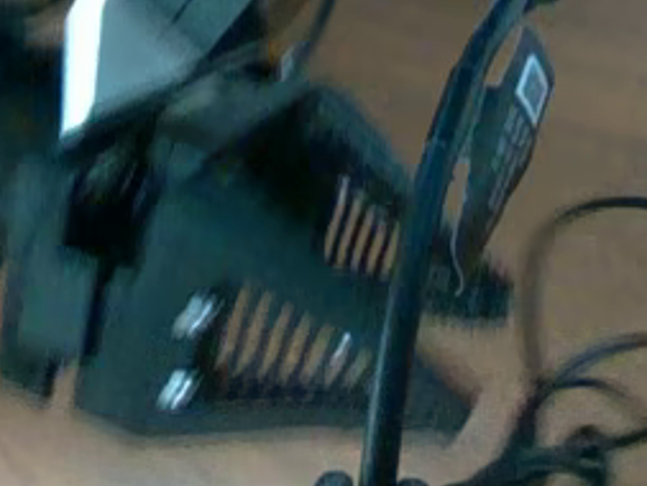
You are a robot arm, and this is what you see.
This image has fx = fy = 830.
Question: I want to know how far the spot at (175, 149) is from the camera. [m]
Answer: 0.181 metres

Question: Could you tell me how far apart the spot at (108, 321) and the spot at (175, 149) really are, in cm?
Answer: 3.9 centimetres

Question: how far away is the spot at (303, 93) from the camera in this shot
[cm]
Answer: 22.2 centimetres

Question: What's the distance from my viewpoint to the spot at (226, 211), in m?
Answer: 0.171 metres

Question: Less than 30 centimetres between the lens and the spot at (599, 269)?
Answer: no

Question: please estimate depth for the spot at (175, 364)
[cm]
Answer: 18.3 centimetres

